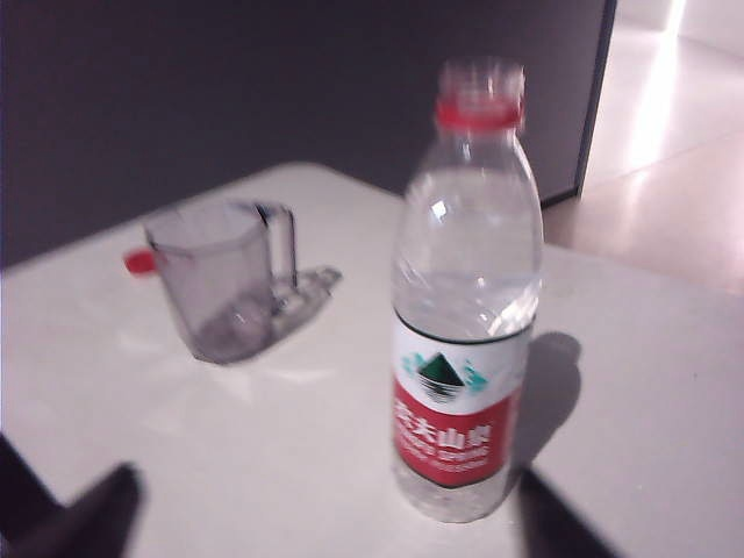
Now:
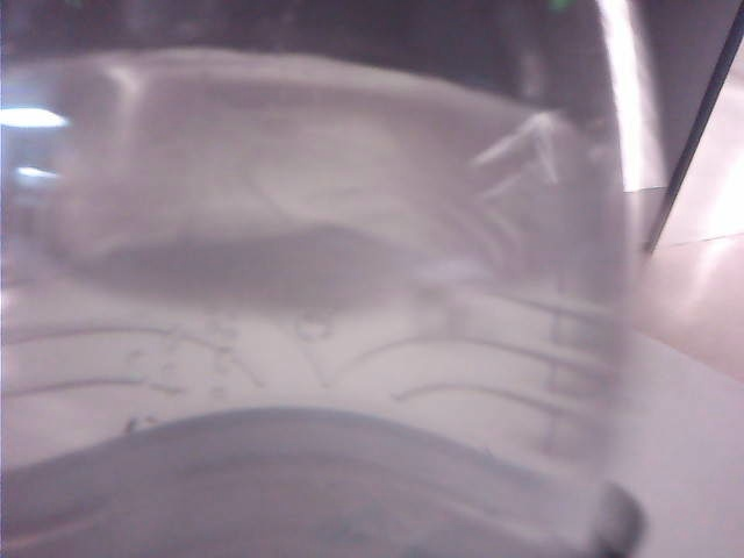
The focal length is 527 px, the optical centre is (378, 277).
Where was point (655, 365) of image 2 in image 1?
[585, 268]
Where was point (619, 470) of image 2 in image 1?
[572, 326]
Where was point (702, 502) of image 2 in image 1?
[621, 333]
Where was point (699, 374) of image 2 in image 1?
[612, 268]
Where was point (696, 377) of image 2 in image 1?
[611, 270]
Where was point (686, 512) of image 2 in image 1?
[613, 339]
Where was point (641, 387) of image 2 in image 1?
[578, 282]
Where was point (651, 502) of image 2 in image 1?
[593, 338]
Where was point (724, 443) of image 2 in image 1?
[631, 302]
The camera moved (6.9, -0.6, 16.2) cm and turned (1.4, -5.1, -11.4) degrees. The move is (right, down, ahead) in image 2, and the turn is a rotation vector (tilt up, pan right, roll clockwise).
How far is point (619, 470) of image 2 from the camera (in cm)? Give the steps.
Same point in image 1: (572, 326)
Lens distortion: small
Without the rotation = (572, 326) rotated by (-1.4, 5.1, 11.4) degrees = (612, 385)
Parallax in y = 385 - 470 = -85 px
Pixels from centre = 385 - 277 = 108 px
Depth = (focal length × move down - pixels from centre × move ahead) / parallax = (527 × (-0.6) - 108 × 16.2) / (-85) = (-316.2 - 1749.6) / (-85) = -2065.8 / (-85) = 24.3 cm
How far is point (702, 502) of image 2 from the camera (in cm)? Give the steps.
Same point in image 1: (621, 333)
Lens distortion: small
Without the rotation = (621, 333) rotated by (-1.4, 5.1, 11.4) degrees = (663, 403)
Parallax in y = 403 - 502 = -99 px
Pixels from centre = 403 - 277 = 126 px
Depth = (focal length × move down - pixels from centre × move ahead) / parallax = (527 × (-0.6) - 126 × 16.2) / (-99) = (-316.2 - 2041.2) / (-99) = -2357.4 / (-99) = 23.8 cm
